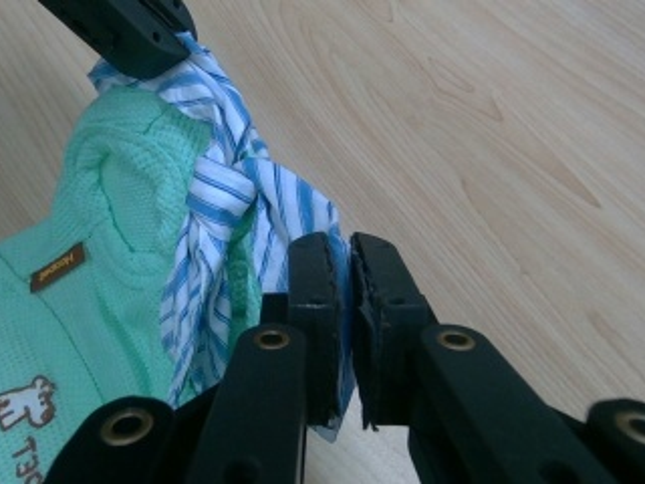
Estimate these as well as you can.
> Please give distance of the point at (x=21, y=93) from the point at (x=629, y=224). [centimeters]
About 34.7 centimeters.
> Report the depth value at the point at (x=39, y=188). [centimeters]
About 22.2 centimeters.
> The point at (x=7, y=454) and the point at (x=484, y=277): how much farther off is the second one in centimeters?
About 4.8 centimeters.
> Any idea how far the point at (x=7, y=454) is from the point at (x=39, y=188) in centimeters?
About 12.7 centimeters.
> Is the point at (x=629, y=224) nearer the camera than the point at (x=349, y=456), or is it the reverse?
The point at (x=349, y=456).
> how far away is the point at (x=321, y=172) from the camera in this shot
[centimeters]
About 23.8 centimeters.
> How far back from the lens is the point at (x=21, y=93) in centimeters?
About 24.6 centimeters.
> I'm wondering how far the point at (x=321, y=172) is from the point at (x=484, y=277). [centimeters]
About 9.9 centimeters.
